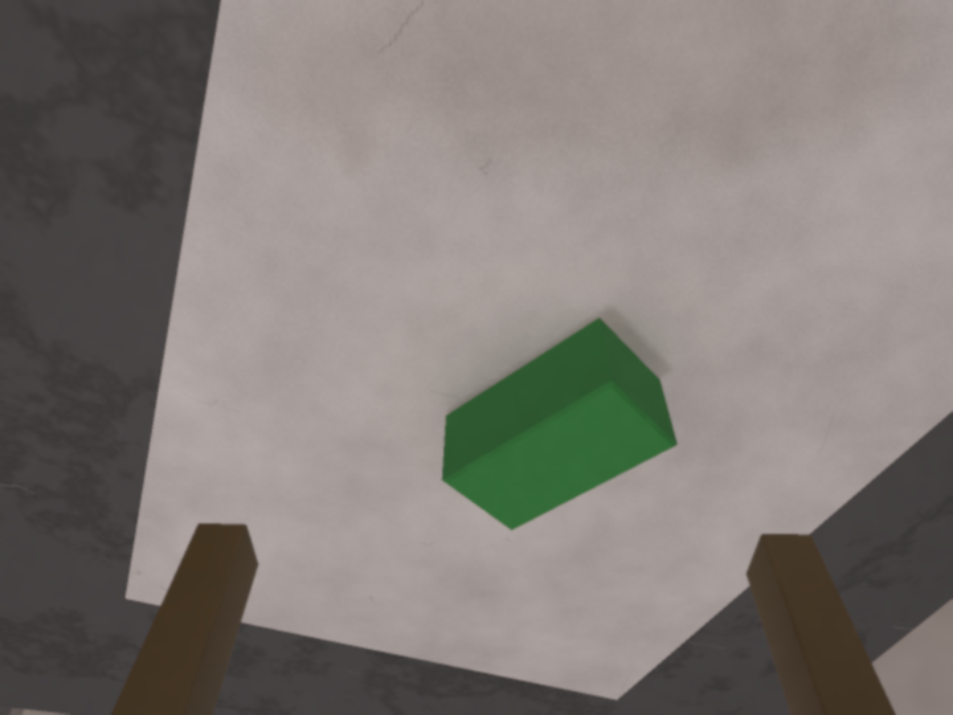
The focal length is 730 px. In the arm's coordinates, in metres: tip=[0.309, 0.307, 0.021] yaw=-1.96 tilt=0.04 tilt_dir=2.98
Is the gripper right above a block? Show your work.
Block: at (556, 428)
Where the gripper would land: (496, 214)
Offset right in the image ~ 0.018 m
Offset up in the image ~ -0.053 m
Image right, in the arm's axes = (cos(yaw), sin(yaw)) = (cos(-1.96), sin(-1.96)) = (-0.379, -0.925)
Image up, in the arm's axes = (-sin(yaw), cos(yaw)) = (0.925, -0.379)
Move = offset right * image right + offset up * image up = 0.018 * (-0.379, -0.925) + (-0.053) * (0.925, -0.379) = (-0.056, 0.003) m
New position = tip + move = (0.309, 0.307) + (-0.056, 0.003) = (0.253, 0.310) m
Distance to move = sqrt((-0.056)**2 + 0.003**2) = 0.056 m
Lined up (within 0.02 m)? 0.056 >= 0.02, so no
